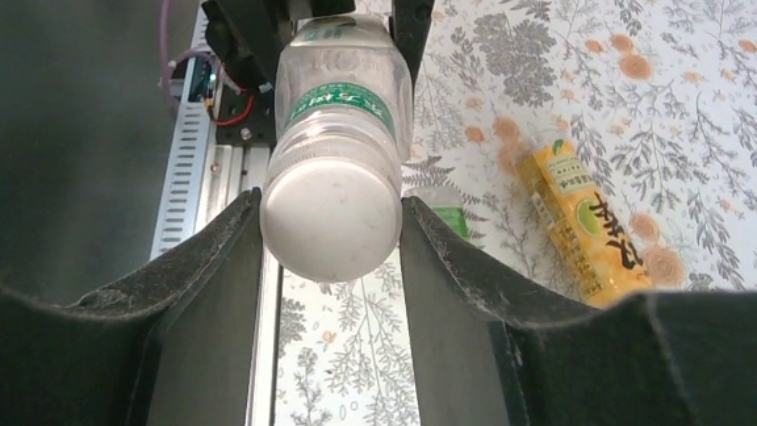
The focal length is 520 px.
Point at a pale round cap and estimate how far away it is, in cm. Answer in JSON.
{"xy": [329, 211], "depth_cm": 13.6}
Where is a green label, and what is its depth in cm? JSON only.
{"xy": [346, 95], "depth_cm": 17.8}
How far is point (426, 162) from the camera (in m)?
0.575
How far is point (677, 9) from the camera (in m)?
0.705
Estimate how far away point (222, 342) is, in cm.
9.4
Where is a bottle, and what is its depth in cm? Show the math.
Pixel: (589, 237)
Edges: (549, 234), (607, 203)
Size in pixels = √((607 - 549)² + (234 - 203)²) = 66 px
Actual size ≈ 6.0 cm
Depth = focal length × actual size / size in pixels = 520 × 6.0 / 66 = 47.3 cm
